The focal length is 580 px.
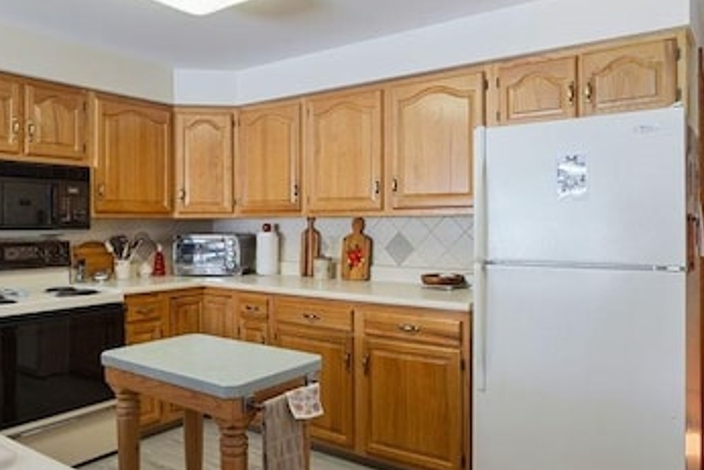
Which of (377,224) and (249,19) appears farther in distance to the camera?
(377,224)

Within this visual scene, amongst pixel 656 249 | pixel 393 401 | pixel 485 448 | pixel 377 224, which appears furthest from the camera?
pixel 377 224

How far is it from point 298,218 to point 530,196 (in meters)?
2.06

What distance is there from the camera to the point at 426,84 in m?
3.07

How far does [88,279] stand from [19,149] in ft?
2.96

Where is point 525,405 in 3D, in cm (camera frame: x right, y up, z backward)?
(66, -65, -224)

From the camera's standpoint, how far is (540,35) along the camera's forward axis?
267 cm

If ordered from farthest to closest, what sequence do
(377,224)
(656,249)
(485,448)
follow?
(377,224) > (485,448) > (656,249)

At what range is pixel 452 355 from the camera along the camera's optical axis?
8.76ft

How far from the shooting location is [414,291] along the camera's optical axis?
3072mm

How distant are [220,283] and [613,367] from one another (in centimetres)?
227

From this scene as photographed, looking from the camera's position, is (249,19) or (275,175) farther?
(275,175)

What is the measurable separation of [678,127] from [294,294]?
199cm

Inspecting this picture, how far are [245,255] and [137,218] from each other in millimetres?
741

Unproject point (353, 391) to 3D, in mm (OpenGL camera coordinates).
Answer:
(5, -801, -3011)

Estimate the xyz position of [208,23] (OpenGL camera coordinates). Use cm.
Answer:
(-74, 109, -296)

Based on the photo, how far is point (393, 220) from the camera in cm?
360

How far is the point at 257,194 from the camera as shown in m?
3.77

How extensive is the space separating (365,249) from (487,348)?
1420 millimetres

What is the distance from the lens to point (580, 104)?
8.50 feet

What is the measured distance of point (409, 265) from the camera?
11.6 feet

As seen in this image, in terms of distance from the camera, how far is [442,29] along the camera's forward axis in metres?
2.99

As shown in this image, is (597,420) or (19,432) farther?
(19,432)
